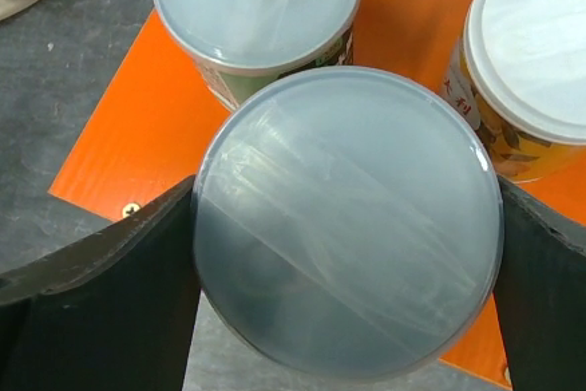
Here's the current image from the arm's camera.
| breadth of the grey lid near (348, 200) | 7.4 cm. |
